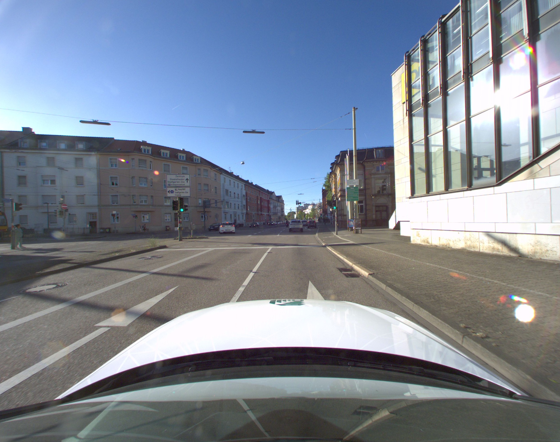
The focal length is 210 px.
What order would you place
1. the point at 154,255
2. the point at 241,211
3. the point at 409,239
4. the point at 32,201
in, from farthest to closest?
the point at 241,211 → the point at 32,201 → the point at 409,239 → the point at 154,255

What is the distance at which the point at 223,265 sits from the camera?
7087mm

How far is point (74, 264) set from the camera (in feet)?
23.2

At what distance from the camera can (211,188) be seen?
168 feet

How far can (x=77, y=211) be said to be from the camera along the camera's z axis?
37.4 meters

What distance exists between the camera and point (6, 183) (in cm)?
3537

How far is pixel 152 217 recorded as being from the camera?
1630 inches

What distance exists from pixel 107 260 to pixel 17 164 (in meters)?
48.4

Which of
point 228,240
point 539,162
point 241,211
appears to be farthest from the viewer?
point 241,211

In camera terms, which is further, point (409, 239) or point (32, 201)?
point (32, 201)

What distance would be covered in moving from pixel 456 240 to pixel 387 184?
83.3ft

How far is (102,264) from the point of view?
7.67 m

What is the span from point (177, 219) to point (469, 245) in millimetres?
47712

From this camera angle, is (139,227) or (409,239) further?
(139,227)

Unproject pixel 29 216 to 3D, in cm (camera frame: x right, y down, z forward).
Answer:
(-4373, -50, 3601)

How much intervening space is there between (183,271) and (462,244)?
33.8ft

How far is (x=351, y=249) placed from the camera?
32.6ft

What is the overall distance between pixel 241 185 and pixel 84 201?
131 ft

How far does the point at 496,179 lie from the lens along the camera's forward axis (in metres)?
7.12

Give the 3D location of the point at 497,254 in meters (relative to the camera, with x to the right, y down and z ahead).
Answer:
(7.01, 1.13, 6.87)

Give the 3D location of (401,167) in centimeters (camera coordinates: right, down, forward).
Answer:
(809, -352, 1436)

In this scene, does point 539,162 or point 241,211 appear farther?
point 241,211

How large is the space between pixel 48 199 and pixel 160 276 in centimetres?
4839
